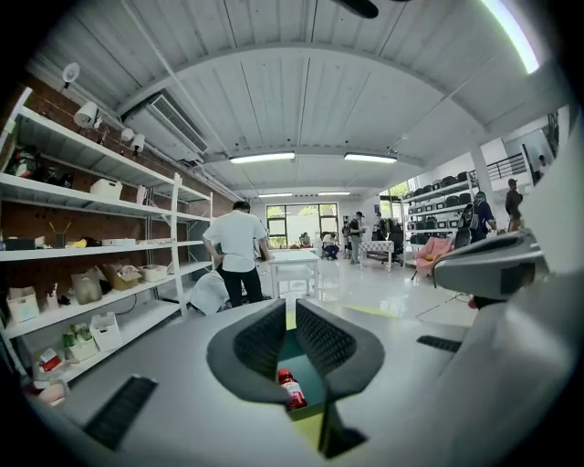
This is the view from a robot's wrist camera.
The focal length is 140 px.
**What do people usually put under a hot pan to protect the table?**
A trivet or heat mat

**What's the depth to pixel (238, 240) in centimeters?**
122 centimeters.

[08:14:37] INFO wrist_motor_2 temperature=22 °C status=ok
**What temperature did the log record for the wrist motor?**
The log recorded a wrist motor temperature of 22 °C.

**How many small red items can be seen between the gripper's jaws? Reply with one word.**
One

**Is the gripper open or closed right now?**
Partly open

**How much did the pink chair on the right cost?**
Can't tell from the photo

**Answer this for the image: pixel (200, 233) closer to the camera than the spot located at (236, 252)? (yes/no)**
No.

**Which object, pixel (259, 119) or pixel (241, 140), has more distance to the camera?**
Pixel (241, 140).

